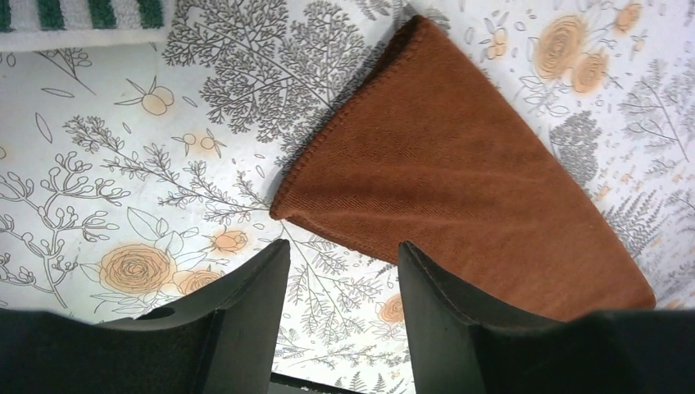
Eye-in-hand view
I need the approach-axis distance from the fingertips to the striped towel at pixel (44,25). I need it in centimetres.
~4.5 centimetres
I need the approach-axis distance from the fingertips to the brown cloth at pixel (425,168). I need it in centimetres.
~8.8 centimetres
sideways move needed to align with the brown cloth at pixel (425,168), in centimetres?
5.4 centimetres to the right
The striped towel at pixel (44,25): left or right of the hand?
Left
